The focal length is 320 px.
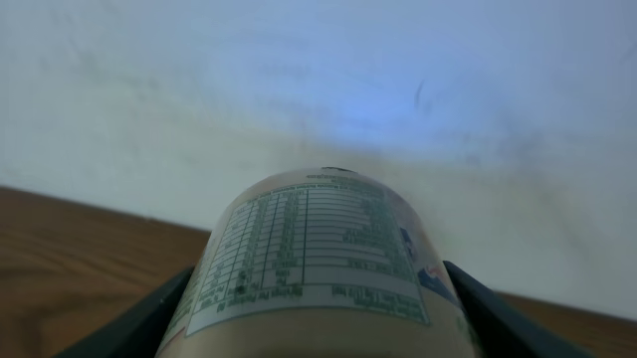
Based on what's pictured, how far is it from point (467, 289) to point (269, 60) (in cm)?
14.7

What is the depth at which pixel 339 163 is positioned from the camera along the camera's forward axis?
0.698 feet

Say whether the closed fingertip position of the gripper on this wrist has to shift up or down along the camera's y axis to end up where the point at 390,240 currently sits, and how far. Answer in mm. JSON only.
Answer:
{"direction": "up", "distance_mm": 21}

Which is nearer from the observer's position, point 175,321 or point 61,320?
point 175,321

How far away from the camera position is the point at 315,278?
2.33 inches

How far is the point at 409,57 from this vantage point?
0.533ft

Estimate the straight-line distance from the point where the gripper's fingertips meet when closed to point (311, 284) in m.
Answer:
0.040

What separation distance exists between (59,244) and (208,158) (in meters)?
0.179

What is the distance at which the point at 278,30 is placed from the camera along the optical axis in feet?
0.534

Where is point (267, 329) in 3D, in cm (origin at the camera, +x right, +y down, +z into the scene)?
(-0.8, 2.5, 5.2)

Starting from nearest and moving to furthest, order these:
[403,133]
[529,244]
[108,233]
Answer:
[403,133]
[529,244]
[108,233]

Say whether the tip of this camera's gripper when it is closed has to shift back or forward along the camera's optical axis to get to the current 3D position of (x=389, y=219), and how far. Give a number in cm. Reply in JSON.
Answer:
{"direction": "back", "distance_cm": 1.8}

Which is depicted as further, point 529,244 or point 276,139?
point 529,244

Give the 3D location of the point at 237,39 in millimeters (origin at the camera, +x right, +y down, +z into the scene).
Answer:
(-41, -73, 169)

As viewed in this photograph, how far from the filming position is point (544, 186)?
7.68 inches

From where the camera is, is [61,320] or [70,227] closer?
[61,320]

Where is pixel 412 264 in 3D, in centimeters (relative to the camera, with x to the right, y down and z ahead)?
(2.0, 1.8, 6.7)

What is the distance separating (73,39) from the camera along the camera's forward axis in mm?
185

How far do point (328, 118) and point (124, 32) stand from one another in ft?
0.404

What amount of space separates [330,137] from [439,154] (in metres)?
0.067

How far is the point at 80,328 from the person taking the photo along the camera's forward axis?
236mm

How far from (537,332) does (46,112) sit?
296 mm

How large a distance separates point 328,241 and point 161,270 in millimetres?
254

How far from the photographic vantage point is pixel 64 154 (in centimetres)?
25.3

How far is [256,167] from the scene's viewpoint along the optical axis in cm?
22.7

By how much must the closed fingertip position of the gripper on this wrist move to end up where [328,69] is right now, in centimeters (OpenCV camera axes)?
(0.8, -9.3, 7.9)

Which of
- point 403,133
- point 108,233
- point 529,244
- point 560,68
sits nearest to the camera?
point 560,68
